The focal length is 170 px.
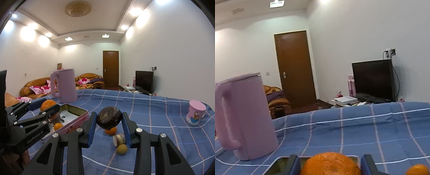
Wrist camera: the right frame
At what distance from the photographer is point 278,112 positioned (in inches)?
129.00

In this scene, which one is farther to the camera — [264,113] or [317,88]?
[317,88]

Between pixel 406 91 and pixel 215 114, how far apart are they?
1694 mm

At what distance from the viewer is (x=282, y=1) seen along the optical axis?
3725 mm

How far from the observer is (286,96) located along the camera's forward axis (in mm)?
4447

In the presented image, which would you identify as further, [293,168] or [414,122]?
[414,122]

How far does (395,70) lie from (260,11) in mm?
3799

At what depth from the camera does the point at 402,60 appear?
1.584 metres

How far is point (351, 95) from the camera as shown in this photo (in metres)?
2.571

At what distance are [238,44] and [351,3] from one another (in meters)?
3.089

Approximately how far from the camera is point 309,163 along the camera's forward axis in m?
0.105

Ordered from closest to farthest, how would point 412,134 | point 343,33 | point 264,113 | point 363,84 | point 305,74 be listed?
1. point 412,134
2. point 264,113
3. point 363,84
4. point 343,33
5. point 305,74

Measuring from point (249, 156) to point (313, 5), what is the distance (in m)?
4.171

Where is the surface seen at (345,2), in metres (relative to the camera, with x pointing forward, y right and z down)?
(2.437, 0.348, -1.374)

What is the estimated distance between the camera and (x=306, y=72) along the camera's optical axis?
462.9cm

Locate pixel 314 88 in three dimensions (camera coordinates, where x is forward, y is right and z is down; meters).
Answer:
(4.716, -0.227, 0.026)

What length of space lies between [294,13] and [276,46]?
1.097 m

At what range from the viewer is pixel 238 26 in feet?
12.948

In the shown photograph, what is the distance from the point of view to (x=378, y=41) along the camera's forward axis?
1915 mm

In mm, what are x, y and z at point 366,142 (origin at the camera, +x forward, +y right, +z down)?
(382, 106, 131)

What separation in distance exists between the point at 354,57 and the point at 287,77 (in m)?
2.379

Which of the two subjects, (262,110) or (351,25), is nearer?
(262,110)

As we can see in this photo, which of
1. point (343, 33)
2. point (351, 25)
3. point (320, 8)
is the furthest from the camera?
point (320, 8)
